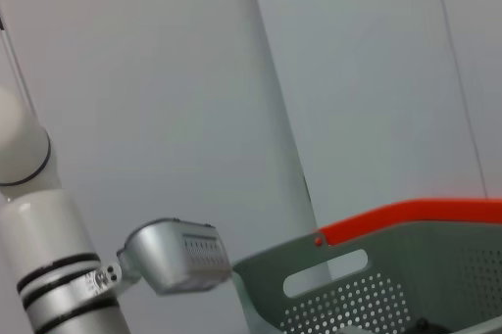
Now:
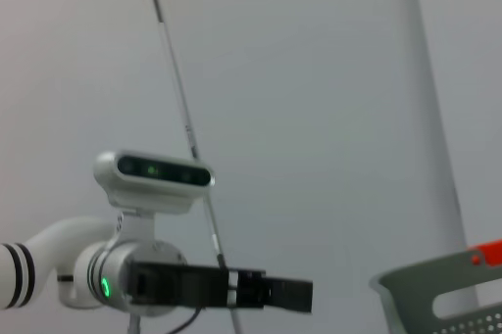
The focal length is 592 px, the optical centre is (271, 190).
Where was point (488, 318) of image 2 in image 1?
[332, 293]
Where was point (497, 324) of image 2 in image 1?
[340, 297]
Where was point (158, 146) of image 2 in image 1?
hidden
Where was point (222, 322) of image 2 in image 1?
hidden
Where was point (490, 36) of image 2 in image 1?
[321, 40]
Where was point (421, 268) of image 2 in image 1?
[270, 253]
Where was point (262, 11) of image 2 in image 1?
[107, 16]
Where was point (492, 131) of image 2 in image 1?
[330, 126]
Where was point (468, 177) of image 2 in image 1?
[314, 169]
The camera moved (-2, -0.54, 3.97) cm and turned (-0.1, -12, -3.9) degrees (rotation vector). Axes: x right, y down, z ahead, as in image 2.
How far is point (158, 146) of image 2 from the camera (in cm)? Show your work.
In image 1: hidden, so can't triangulate
Estimated depth ≈ 80.6 cm
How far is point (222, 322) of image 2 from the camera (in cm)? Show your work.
In image 1: hidden, so can't triangulate
Estimated depth ≈ 83.3 cm
